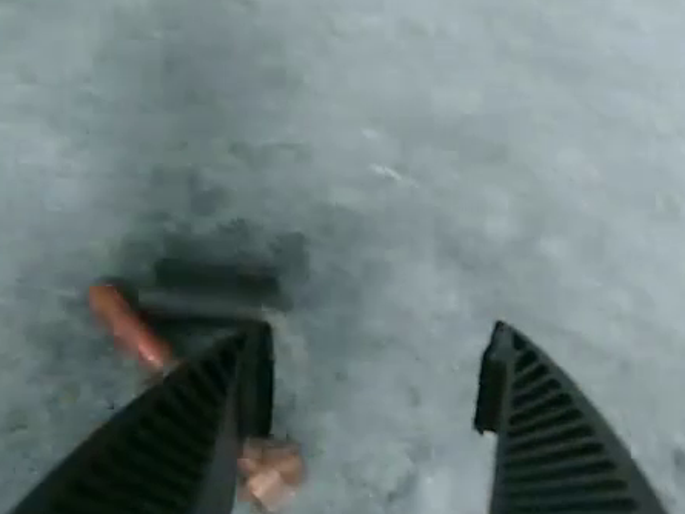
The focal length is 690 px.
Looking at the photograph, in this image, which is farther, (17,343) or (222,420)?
(17,343)

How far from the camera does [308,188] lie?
215 mm

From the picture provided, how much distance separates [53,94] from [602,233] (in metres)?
0.181

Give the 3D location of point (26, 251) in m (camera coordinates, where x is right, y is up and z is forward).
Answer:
(-0.087, 0.002, 0.191)

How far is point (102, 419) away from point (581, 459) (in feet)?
0.412

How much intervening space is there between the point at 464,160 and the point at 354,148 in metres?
0.037

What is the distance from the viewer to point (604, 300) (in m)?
0.221

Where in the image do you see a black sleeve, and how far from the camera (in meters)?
[211, 282], 0.185 meters

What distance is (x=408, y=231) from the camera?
217 mm

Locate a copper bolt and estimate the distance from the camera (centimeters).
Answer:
(134, 328), 18.2 centimeters

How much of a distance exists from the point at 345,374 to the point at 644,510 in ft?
0.379

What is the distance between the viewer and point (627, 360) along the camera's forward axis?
21.5 cm

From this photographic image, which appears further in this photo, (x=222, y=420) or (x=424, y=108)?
(x=424, y=108)

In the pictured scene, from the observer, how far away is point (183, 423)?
10.1cm

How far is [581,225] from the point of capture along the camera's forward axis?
231 millimetres

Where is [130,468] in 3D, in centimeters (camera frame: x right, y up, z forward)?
(-2.7, -2.7, 9.1)

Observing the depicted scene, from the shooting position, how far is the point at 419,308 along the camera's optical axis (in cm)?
20.7

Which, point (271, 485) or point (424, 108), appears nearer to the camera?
point (271, 485)

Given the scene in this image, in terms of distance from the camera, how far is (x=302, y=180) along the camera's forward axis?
0.216m
